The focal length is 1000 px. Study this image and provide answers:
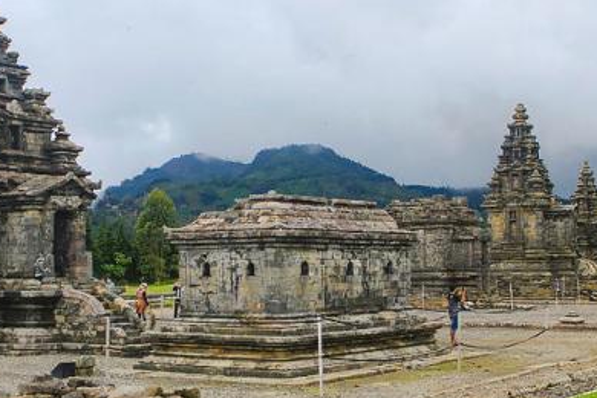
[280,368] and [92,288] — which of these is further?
[92,288]

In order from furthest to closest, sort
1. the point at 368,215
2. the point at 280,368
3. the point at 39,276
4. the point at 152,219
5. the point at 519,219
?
the point at 152,219 > the point at 519,219 > the point at 39,276 > the point at 368,215 > the point at 280,368

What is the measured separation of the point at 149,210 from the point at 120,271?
14142 millimetres

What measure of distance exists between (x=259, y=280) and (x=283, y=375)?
2.25 m

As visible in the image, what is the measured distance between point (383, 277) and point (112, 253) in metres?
45.8

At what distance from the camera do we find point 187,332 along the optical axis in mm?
20304

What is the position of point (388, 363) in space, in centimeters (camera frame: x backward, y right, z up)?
(-2046, 185, -339)

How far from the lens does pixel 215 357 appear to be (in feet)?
65.4

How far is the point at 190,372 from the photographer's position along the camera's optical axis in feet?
64.7

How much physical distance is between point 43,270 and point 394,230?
10263 mm

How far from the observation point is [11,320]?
26704 millimetres

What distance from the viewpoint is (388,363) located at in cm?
2046

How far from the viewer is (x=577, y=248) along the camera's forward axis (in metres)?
56.2

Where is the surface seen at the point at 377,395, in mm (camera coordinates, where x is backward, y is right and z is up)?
(-15905, 1266, -3157)

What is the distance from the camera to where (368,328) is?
21.1 meters

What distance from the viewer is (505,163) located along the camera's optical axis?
5247 centimetres

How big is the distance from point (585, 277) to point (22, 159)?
31.8 m

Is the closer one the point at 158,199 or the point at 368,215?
the point at 368,215

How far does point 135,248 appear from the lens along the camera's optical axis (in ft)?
223

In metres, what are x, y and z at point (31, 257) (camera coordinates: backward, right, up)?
(-27.55, -7.39, -1.63)

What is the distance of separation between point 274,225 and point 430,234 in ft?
84.8

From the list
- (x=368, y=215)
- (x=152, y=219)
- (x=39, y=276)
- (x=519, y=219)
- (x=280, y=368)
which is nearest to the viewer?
(x=280, y=368)
